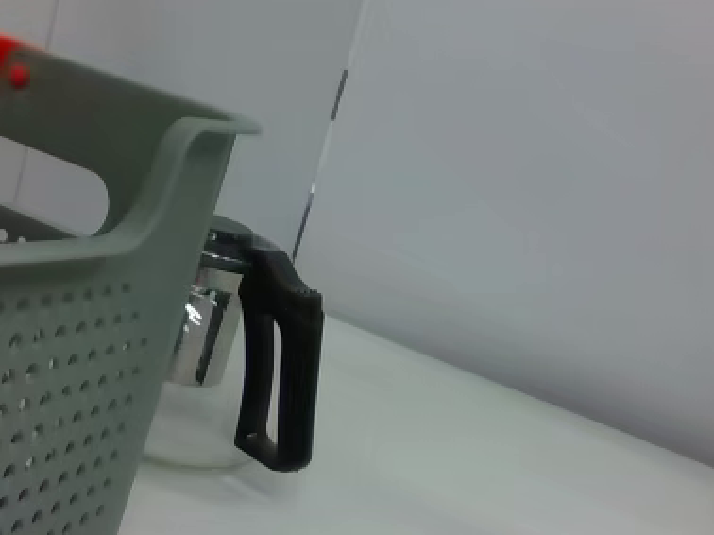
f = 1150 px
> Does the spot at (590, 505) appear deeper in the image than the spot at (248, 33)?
no
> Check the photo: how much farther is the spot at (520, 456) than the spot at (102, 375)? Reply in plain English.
The gap is 0.424 m.
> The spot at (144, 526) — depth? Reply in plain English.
0.511 m or so.
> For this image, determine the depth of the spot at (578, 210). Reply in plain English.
0.930 m.
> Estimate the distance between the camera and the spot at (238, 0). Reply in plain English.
Depth: 0.874 m.
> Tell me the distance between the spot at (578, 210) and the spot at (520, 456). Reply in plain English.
0.239 m
